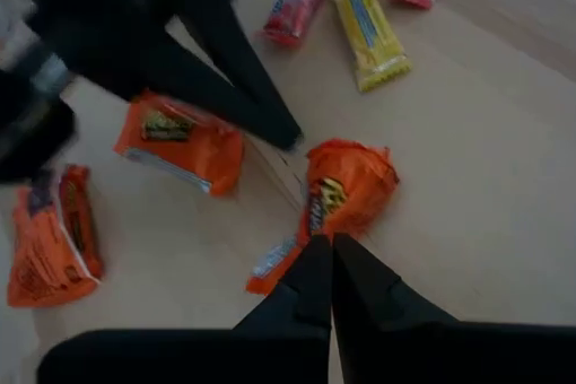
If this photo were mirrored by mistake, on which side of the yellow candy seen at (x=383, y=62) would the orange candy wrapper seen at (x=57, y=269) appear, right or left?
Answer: right
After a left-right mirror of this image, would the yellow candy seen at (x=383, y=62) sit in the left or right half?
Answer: left
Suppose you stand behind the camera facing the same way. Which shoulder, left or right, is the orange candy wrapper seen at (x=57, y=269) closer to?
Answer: left
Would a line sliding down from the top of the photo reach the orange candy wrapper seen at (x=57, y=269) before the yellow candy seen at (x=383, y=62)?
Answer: no
